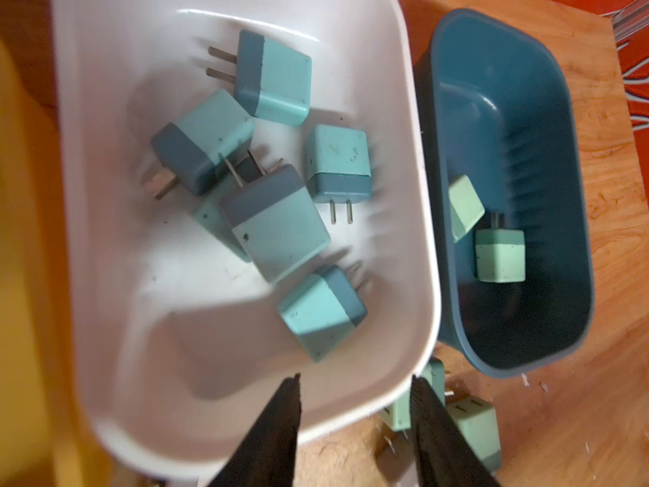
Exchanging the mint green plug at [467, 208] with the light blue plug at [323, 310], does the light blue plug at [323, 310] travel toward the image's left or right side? right
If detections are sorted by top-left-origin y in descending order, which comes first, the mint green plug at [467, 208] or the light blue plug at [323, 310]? the light blue plug
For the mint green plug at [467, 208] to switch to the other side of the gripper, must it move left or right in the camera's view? left
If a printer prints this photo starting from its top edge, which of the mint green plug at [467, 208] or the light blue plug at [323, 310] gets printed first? the mint green plug
